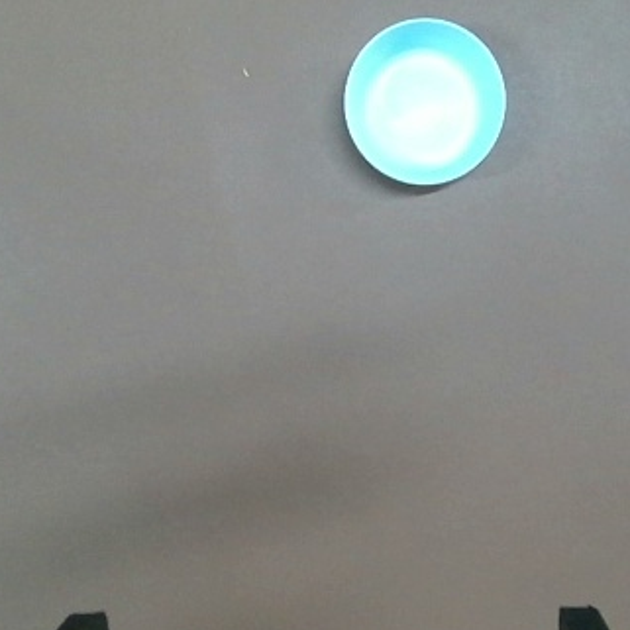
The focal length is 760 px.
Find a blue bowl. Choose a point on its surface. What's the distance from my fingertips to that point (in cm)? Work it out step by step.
Where the fingertips would meet: pixel (335, 621), depth ~ 16.4 cm
Blue bowl: pixel (424, 105), depth ~ 60.0 cm
Forward = object depth - fingertip depth = 60.0 - 16.4 = 43.6 cm
Right of the fingertips ~ 4.2 cm
Down from the fingertips ~ -24.9 cm
Distance = sqrt(forward**2 + right**2 + down**2) = sqrt(43.6**2 + 4.2**2 + (-24.9)**2) = 50.4 cm
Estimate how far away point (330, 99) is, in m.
0.600
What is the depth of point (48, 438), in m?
0.641
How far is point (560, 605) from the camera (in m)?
0.667
